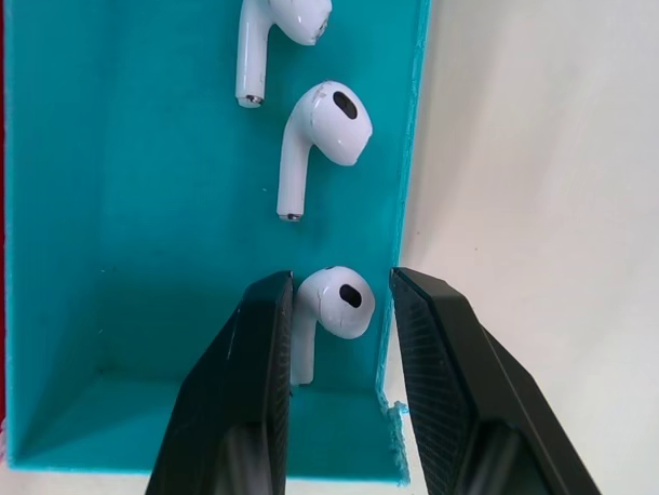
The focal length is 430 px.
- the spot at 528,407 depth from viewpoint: 2.5 in
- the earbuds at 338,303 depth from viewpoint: 3.8 in
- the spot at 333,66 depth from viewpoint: 4.4 in
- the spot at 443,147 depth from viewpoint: 4.8 in
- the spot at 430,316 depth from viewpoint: 2.9 in
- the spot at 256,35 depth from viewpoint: 3.9 in
